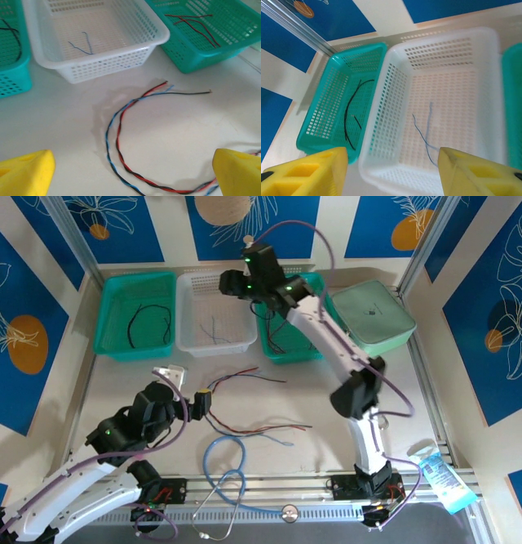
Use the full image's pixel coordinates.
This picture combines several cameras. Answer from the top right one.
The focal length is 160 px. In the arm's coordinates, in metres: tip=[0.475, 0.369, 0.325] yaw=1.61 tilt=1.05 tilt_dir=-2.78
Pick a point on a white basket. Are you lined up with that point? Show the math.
White basket: pixel (387, 102)
Where the gripper would land if lowered straight down: (463, 176)
Offset right in the picture ≈ -0.144 m
Offset up in the picture ≈ 0.178 m
Picture right, in the arm's axes = (cos(yaw), sin(yaw)) = (cos(1.61), sin(1.61)) = (-0.039, 0.999)
Picture up, in the arm's axes = (-sin(yaw), cos(yaw)) = (-0.999, -0.039)
Move = offset right × picture right + offset up × picture up = -0.144 × (-0.039, 0.999) + 0.178 × (-0.999, -0.039) = (-0.172, -0.151) m
Goal = tip + move = (0.475, 0.369) + (-0.172, -0.151) = (0.303, 0.218) m
Distance to move = √((-0.172)² + (-0.151)²) = 0.229 m
Lined up (within 0.02 m)? 0.229 ≥ 0.02, so no
